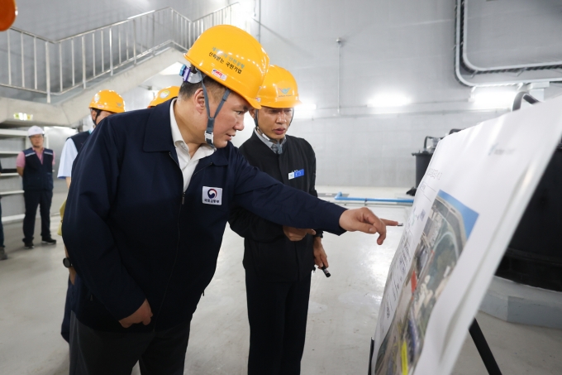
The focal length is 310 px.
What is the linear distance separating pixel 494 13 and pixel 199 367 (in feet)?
36.5

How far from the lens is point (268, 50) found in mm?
11125

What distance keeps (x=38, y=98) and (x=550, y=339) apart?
24.6 feet

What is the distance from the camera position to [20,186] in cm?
604

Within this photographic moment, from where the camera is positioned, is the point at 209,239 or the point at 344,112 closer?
the point at 209,239

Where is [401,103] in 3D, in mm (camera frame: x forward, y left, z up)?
(9859, -3770, 2617)

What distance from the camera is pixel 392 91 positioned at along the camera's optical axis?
9.92 m

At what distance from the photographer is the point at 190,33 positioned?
31.0 ft

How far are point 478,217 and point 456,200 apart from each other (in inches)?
5.5

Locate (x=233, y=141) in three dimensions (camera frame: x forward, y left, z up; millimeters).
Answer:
(11898, 1798, 1751)

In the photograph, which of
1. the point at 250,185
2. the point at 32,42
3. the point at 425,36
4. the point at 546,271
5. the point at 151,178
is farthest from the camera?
the point at 425,36

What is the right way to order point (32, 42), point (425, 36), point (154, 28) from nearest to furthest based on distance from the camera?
1. point (32, 42)
2. point (154, 28)
3. point (425, 36)

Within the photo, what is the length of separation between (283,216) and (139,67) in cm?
697

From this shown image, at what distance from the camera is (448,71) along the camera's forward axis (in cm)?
938

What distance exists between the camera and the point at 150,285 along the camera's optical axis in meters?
1.14

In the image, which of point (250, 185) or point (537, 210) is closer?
point (250, 185)

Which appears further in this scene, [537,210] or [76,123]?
[76,123]

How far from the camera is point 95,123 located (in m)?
3.21

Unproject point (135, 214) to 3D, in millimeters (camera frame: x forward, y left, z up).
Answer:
(1062, 492, -92)

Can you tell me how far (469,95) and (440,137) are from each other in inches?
55.4

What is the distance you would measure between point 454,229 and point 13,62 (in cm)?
710

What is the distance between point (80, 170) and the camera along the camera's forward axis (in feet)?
3.24

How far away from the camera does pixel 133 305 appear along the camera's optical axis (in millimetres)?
1037
